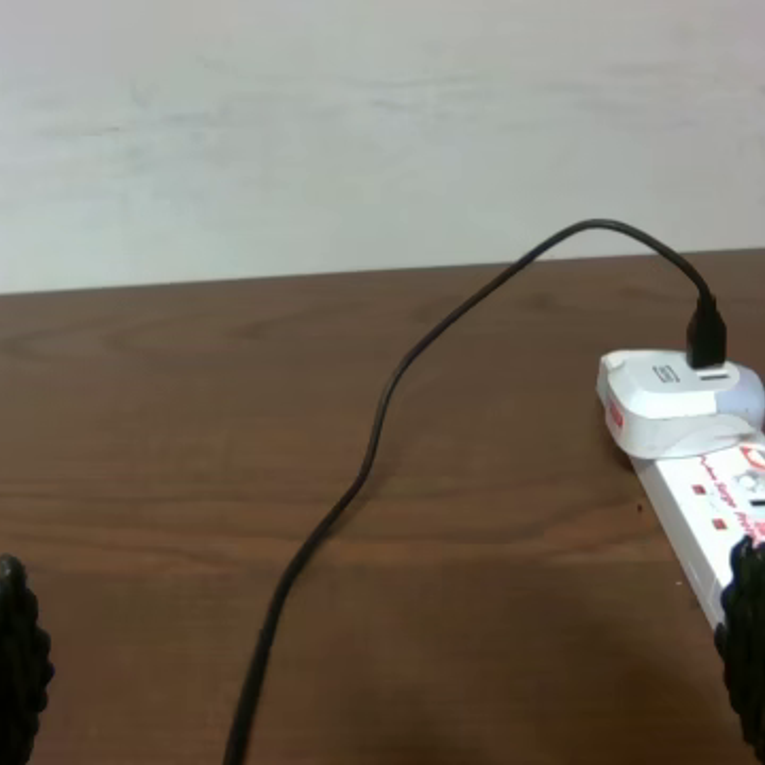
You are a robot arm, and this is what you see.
Operator: Side of the white plug at pixel (x=683, y=411) with respect to the end effector: left or right?
Robot: right
Operator: Estimate how far from the lens the white plug at pixel (x=683, y=411) is. Don't use digits.
Robot: thirty-two centimetres
